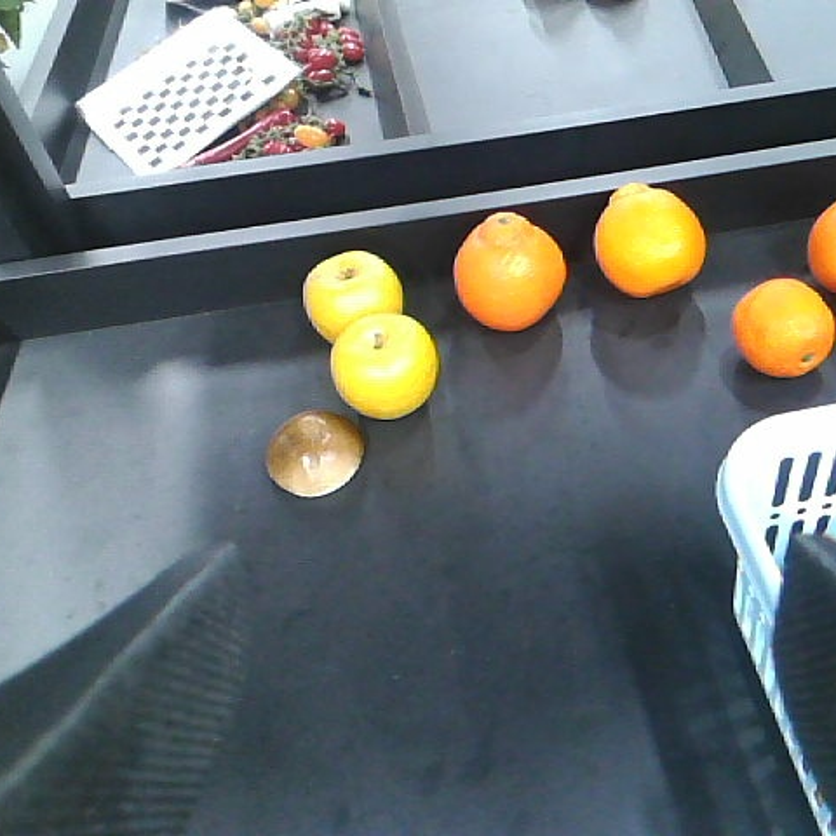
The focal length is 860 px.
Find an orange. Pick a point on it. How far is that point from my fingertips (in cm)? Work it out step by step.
Where the fingertips would meet: pixel (517, 597), depth ≈ 12.0 cm
Orange: pixel (648, 239), depth ≈ 68.9 cm
Forward = object depth - fingertip depth = 68.9 - 12.0 = 56.9 cm
Right of the fingertips ≈ 10.7 cm
Down from the fingertips ≈ -14.5 cm
Distance = √(forward² + right² + down²) = √(56.9² + 10.7² + (-14.5)²) = 59.7 cm
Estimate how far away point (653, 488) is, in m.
0.62
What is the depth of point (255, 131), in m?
0.92
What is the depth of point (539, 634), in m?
0.55
